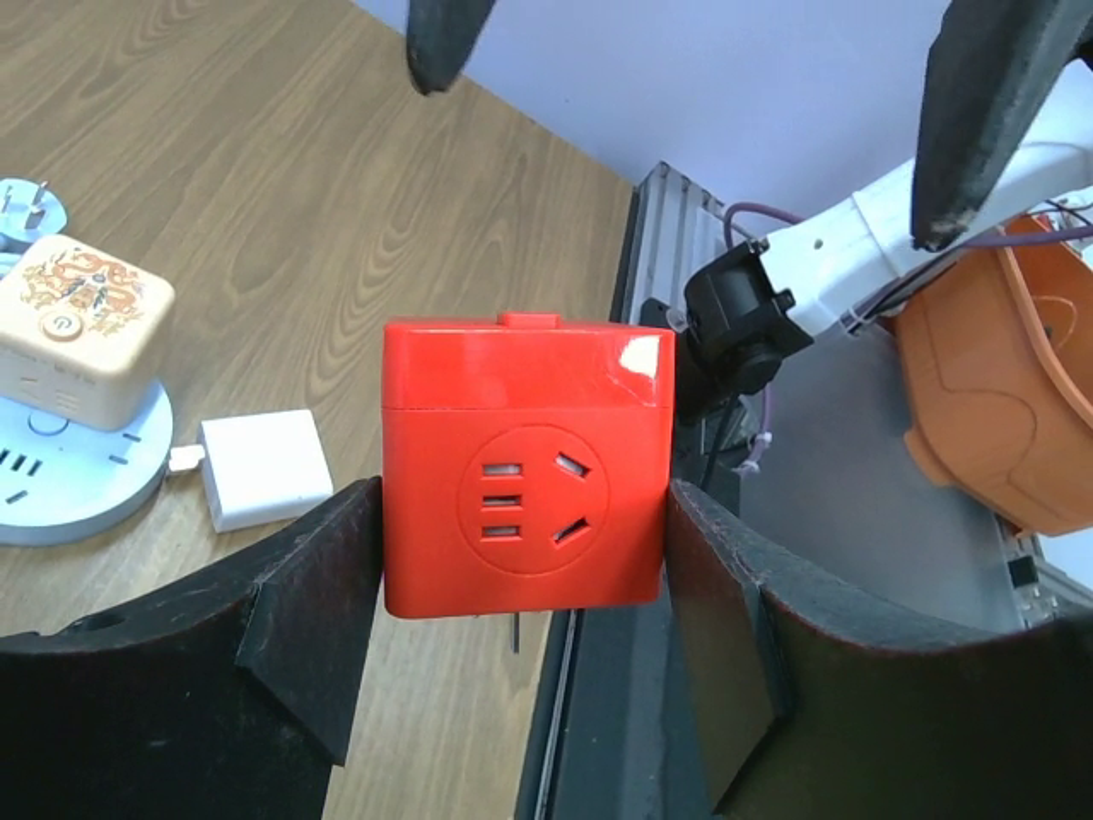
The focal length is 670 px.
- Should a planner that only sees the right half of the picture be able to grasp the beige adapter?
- no
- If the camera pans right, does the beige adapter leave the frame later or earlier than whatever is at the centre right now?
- earlier
